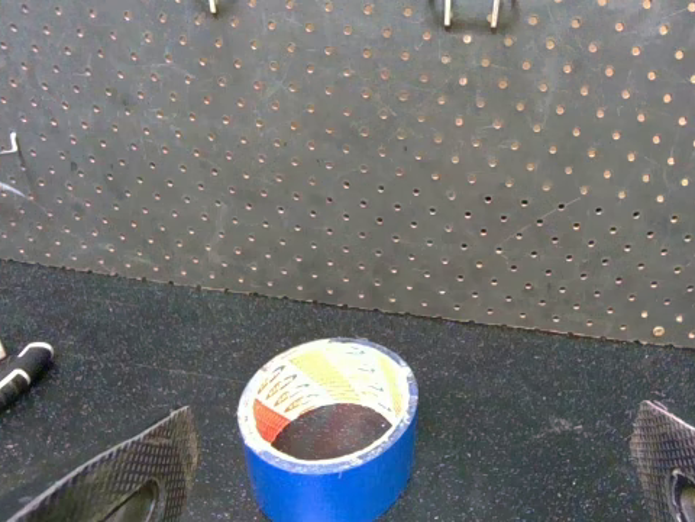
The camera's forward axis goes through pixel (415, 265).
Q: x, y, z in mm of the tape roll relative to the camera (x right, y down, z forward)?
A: (-55, 84, 299)
